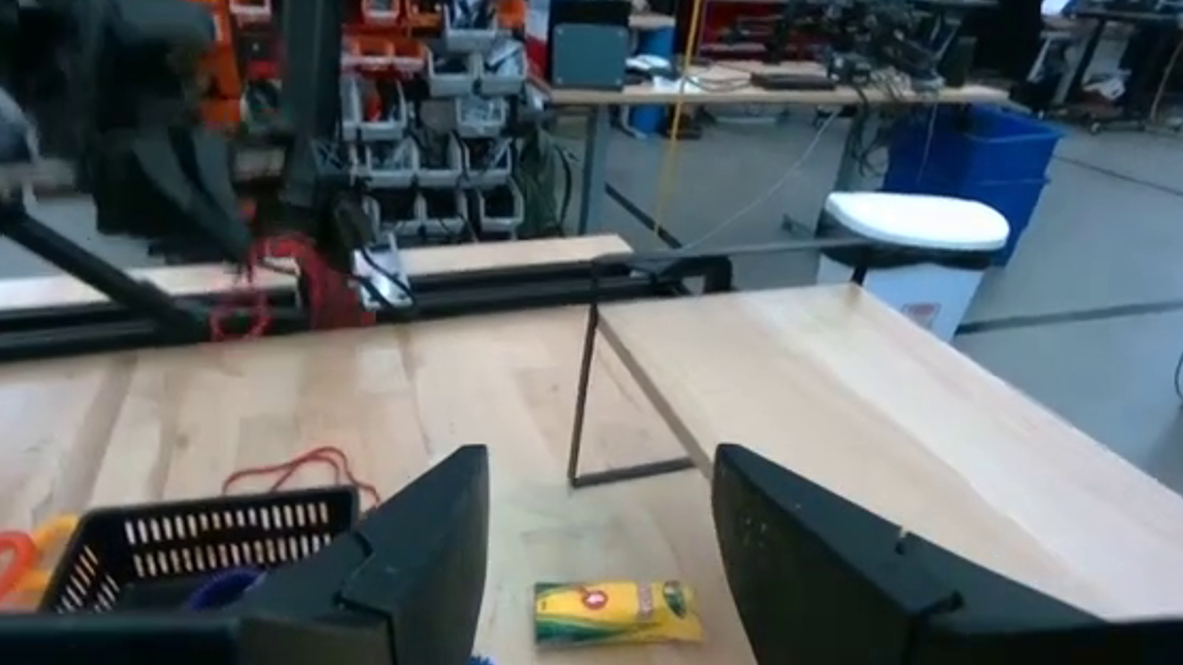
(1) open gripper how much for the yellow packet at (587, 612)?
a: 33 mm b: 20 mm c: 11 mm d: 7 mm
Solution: a
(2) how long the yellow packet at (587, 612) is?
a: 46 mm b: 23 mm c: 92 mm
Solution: c
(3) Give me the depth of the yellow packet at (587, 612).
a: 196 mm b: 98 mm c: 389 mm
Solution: c
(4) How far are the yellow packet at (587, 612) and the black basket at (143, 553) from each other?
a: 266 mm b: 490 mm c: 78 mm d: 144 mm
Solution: a
